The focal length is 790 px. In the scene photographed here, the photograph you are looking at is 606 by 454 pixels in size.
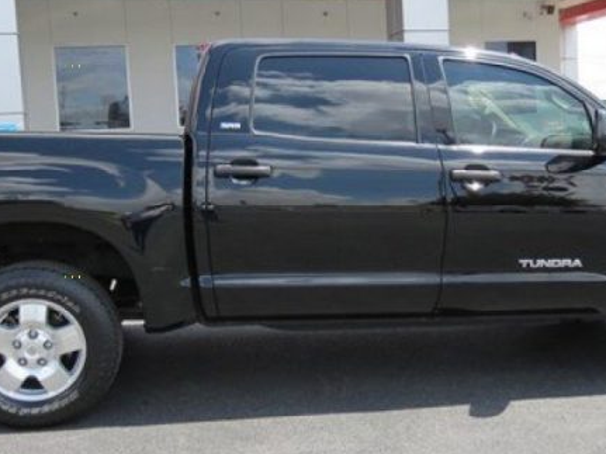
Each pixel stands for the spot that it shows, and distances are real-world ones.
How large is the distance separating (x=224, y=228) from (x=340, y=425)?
3.88 feet

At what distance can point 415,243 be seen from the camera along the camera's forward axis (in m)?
4.21

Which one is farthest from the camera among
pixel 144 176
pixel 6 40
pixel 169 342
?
pixel 6 40

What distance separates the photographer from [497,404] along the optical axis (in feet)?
14.1

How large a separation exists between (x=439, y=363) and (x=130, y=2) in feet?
43.5

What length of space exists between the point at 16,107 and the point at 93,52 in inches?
176

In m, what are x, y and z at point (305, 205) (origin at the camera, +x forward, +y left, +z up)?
(4.11, -0.02, 0.11)

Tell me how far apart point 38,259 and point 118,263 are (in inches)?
16.4

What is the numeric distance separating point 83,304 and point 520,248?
2325 millimetres

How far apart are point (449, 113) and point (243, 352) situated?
7.19 feet

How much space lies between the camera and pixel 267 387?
4706mm

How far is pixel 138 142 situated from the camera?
163 inches

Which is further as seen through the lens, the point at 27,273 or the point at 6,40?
the point at 6,40

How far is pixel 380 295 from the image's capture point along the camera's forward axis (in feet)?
13.9

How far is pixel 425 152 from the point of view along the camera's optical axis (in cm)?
421

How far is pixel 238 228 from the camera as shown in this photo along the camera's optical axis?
4.11m

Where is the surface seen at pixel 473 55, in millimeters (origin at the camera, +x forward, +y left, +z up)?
(4413, -964, 971)

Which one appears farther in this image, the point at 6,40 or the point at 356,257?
the point at 6,40

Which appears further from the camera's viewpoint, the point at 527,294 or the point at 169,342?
the point at 169,342

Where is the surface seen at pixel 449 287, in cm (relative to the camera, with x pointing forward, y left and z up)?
(427, -80, -33)

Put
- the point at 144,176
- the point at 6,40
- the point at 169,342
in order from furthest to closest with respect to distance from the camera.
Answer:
1. the point at 6,40
2. the point at 169,342
3. the point at 144,176

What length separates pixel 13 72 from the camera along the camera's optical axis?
40.3 ft

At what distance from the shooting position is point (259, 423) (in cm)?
418
